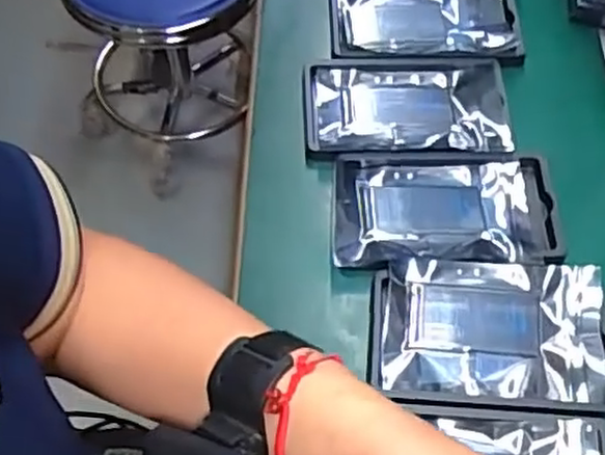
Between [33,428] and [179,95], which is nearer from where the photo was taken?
[33,428]

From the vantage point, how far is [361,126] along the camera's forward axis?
562mm

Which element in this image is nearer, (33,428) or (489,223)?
(33,428)

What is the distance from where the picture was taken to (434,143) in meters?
0.549

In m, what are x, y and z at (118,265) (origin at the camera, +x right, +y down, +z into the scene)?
(-0.100, 0.021, 0.406)

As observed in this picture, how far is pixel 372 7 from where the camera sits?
634mm

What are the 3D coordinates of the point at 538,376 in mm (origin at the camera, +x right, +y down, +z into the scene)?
(153, 97, 461)

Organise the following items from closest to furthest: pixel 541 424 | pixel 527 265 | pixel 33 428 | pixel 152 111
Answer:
1. pixel 33 428
2. pixel 541 424
3. pixel 527 265
4. pixel 152 111

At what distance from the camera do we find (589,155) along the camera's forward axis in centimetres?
58.1

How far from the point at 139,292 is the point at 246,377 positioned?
0.266 feet

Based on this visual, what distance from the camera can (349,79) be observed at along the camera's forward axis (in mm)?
592

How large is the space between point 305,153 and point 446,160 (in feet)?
0.351

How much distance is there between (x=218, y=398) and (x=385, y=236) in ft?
0.650

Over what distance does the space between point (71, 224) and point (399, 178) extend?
246 millimetres

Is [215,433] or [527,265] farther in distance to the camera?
[527,265]

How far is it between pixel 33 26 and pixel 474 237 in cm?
131.1

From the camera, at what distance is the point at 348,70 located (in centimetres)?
59.3

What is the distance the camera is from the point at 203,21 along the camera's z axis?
1.099 m

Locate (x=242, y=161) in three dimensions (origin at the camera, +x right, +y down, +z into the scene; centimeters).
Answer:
(-11.1, -12.3, 138.7)

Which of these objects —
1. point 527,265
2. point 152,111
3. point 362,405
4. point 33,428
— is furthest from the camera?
point 152,111

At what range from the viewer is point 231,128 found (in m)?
1.349

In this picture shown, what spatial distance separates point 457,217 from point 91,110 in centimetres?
101.5

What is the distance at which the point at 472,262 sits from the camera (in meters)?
0.492
